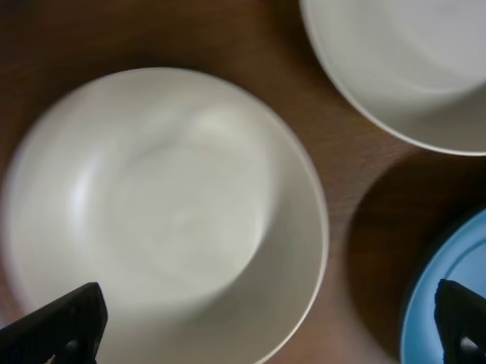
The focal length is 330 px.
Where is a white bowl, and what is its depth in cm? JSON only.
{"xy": [165, 206], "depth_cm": 24.4}
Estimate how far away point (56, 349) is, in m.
0.077
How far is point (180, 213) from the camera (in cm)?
24.4
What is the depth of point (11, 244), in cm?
20.3
